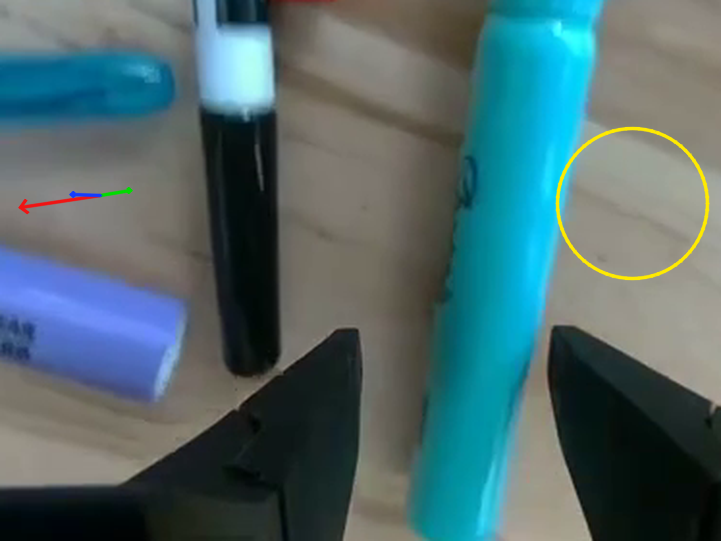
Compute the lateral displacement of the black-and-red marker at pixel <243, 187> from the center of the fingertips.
Just about 0.036 m left.
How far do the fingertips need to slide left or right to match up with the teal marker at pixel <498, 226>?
Looks like 0.004 m right.
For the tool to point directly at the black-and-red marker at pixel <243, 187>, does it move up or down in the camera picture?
Shift up, then it points at the black-and-red marker at pixel <243, 187>.
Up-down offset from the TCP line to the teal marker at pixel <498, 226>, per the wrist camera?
About 0.025 m up.
